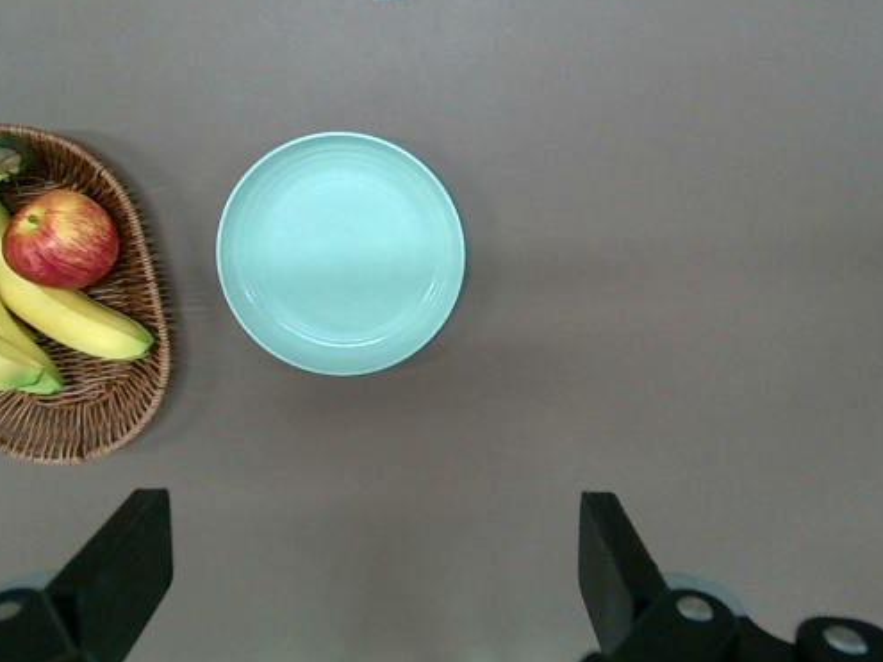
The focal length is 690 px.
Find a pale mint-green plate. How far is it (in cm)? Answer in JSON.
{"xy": [341, 254], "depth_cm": 57.1}
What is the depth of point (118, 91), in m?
0.55
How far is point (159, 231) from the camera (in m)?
0.57
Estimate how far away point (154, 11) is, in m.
0.54
